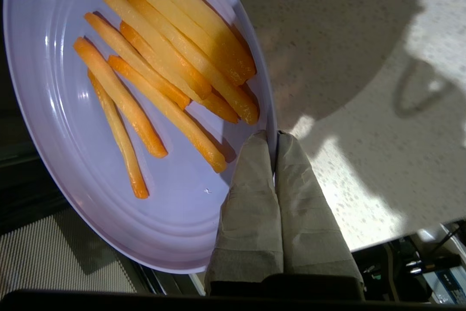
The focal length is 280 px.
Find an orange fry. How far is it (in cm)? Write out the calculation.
Pixel: (88, 53)
Edges: (78, 37), (164, 156)
Span in pixels = √((164 - 78)² + (156 - 37)²) = 147 px
Physical span ≈ 9.0 cm
Distance from the camera = focal length × physical span / span in pixels = 280 × 9.0 / 147 = 17.1 cm
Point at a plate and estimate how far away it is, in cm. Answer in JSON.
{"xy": [159, 229], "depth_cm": 18.3}
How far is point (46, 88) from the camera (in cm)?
18.8
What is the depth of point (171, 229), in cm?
17.9
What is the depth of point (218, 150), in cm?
15.0
